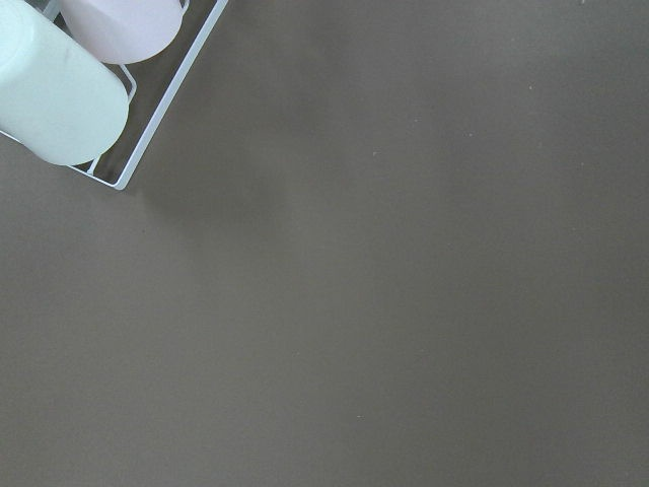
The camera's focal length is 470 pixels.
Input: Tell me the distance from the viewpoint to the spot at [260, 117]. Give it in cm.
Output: 40.5 centimetres
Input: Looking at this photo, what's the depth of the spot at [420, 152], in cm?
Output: 40.3 centimetres
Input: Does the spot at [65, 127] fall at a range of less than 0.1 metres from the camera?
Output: no
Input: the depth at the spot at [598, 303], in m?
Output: 0.391 metres
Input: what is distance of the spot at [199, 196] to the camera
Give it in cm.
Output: 39.6 centimetres
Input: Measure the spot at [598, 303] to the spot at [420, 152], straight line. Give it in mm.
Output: 194 millimetres
